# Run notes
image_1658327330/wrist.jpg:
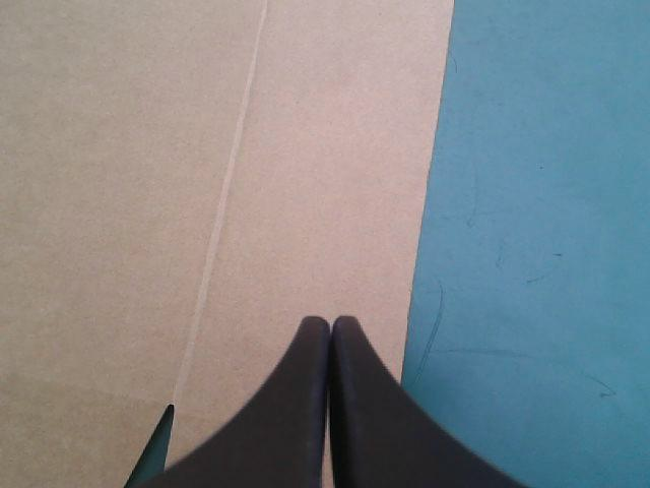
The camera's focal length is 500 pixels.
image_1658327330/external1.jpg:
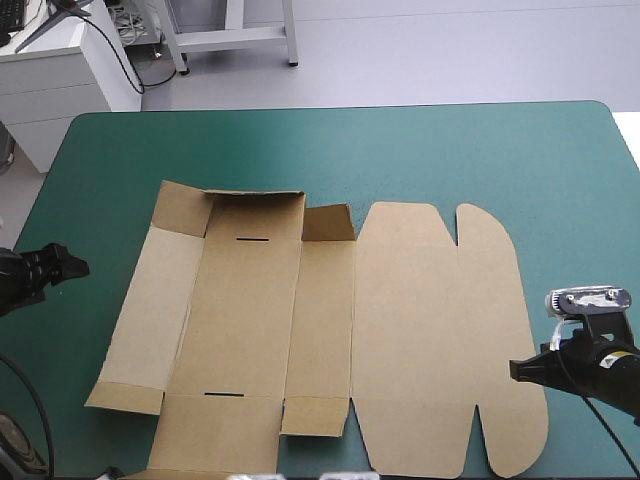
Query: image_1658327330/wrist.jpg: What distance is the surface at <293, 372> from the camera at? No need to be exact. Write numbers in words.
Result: Nine centimetres
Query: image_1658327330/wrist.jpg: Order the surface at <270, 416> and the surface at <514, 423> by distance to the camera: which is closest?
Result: The surface at <270, 416>
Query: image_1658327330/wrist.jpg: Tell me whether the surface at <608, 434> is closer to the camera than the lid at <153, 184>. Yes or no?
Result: Yes
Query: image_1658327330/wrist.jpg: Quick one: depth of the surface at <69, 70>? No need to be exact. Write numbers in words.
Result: Twenty-seven centimetres
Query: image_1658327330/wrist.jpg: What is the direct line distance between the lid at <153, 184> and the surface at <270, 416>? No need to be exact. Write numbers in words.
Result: Twenty centimetres
